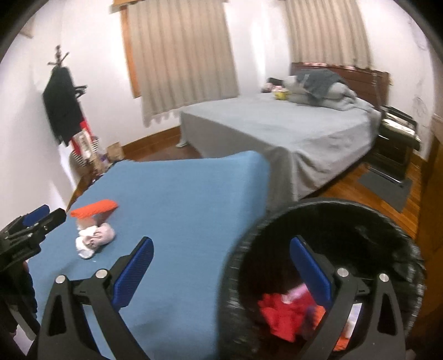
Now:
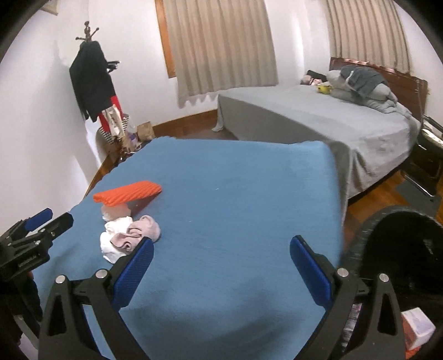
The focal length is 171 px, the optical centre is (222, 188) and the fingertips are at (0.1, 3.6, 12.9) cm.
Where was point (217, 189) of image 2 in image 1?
[155, 201]
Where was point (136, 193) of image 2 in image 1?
[100, 209]
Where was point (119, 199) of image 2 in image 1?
[88, 213]
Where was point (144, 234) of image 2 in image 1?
[104, 235]
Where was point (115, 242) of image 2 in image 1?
[85, 242]
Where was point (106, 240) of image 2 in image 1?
[80, 241]
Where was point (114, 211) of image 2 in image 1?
[85, 222]
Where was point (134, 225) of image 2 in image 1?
[97, 230]
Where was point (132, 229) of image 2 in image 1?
[96, 233]
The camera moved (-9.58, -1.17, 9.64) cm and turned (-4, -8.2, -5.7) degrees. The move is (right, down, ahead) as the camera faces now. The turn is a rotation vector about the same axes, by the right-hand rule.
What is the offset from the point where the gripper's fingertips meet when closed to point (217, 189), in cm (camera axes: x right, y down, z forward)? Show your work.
In image 1: (155, 201)
Lens distortion: too large to triangulate
Depth by eye ≈ 30.7 cm
Right of the camera = (x - centre x) × depth / focal length = (217 - 222) × 30.7 / 171 = -0.9 cm
Down from the camera = (y - centre y) × depth / focal length = (189 - 188) × 30.7 / 171 = 0.2 cm
From the fingertips = (right, down, depth) - fingertips = (-0.9, 0.2, 30.7) - (0.1, 3.6, 12.9) = (-1.0, -3.4, 17.8) cm
If I closed now, would that point be between the fingertips? no
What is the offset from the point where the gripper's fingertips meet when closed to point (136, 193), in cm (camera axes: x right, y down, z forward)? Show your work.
In image 1: (100, 209)
Lens distortion: too large to triangulate
Depth by eye ≈ 26.4 cm
Right of the camera ≈ -14.5 cm
Down from the camera ≈ 0.9 cm
From the fingertips = (right, down, depth) - fingertips = (-14.5, 0.9, 26.4) - (0.1, 3.6, 12.9) = (-14.6, -2.7, 13.5) cm
If I closed now, would that point be between the fingertips? no
